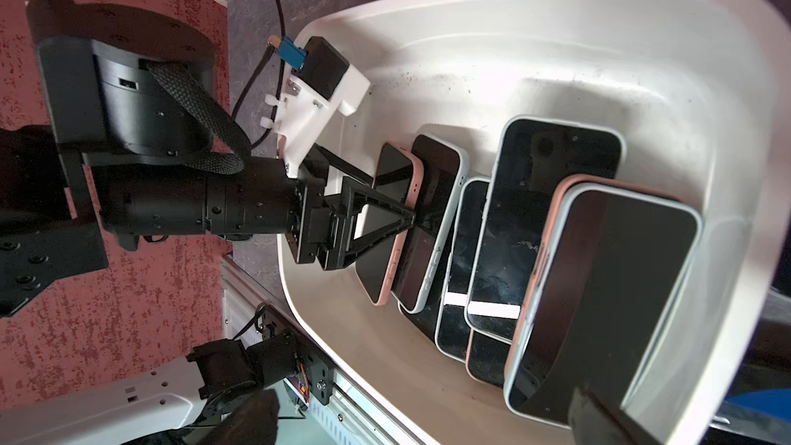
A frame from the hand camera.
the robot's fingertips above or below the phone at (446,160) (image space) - below
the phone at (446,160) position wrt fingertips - 20mm to the right, 16mm up, 204mm forward
